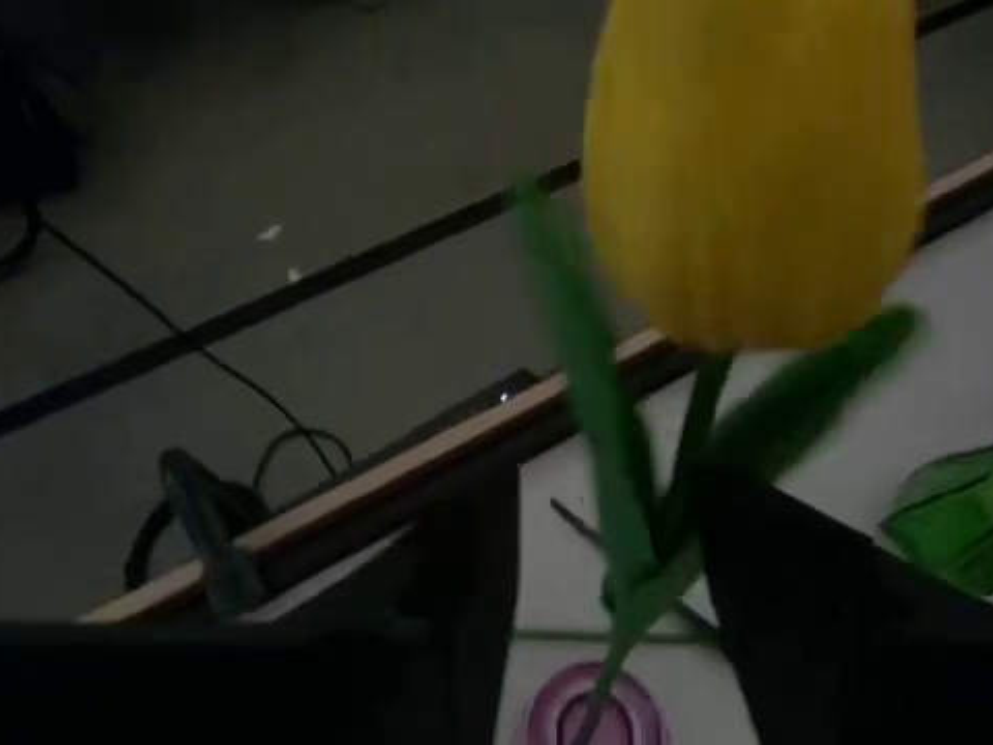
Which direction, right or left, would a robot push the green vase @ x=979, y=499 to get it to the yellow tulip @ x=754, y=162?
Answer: Left
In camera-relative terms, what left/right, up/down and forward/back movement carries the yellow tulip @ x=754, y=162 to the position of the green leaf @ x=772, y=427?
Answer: Right 1.4 cm / down 3.3 cm / forward 3.7 cm
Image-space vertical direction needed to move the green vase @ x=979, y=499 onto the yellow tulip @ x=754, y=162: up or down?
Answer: Up
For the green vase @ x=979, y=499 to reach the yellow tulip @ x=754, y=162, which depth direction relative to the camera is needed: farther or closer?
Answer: Closer
